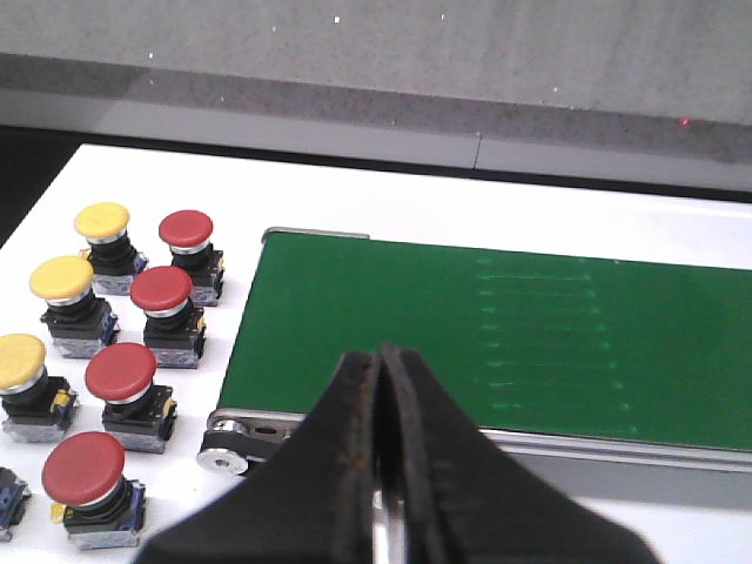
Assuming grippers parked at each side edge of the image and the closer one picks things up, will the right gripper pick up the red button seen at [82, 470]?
no
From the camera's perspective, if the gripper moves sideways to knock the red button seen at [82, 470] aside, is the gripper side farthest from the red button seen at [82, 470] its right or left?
right
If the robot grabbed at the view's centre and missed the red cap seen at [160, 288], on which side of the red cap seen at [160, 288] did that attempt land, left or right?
right
